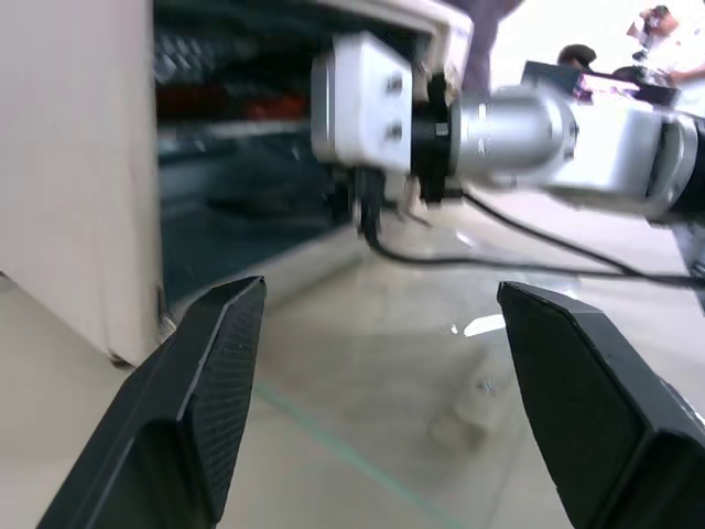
Prompt: Camera-to-pixel (143, 77) range? (in cm)
Response: approx. 13.5 cm

Prompt: Distance between pixel (361, 132) and pixel (148, 244) please
(in cm)
Response: approx. 9.1 cm

Prompt: Which object has the greater depth, pixel (216, 325) or pixel (361, 132)?
Response: pixel (361, 132)

Prompt: which one is more distant pixel (442, 428) or pixel (106, 305)
Response: pixel (442, 428)

Prompt: I'd like the distance from the camera to pixel (375, 21). (in cm)
Response: approx. 23.3 cm

